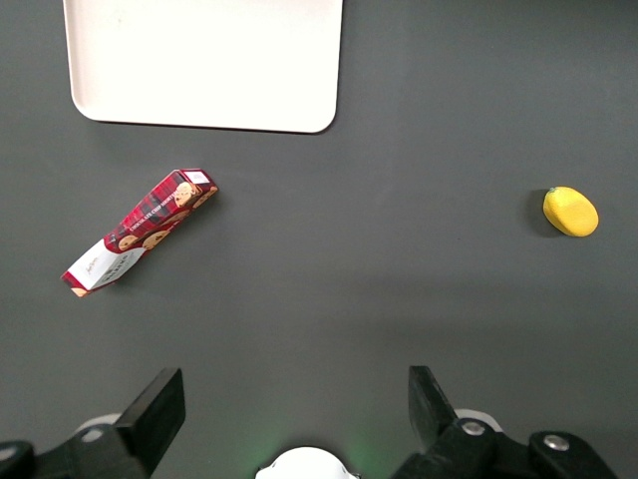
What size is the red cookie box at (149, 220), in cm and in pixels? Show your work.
Real size ≈ 25.0 cm
Endpoints: (73, 290), (204, 172)
Size in the image = sqrt((204 - 73)^2 + (290 - 172)^2) = 176 px
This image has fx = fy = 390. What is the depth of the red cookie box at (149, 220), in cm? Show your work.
Distance = focal length * real size / size in the image = 390 * 25.0 / 176 = 55.4 cm
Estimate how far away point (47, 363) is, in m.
0.648
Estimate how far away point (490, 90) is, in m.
0.543
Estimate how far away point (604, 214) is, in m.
0.577
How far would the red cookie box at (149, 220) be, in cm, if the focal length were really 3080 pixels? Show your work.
Distance = focal length * real size / size in the image = 3080 * 25.0 / 176 = 437.5 cm
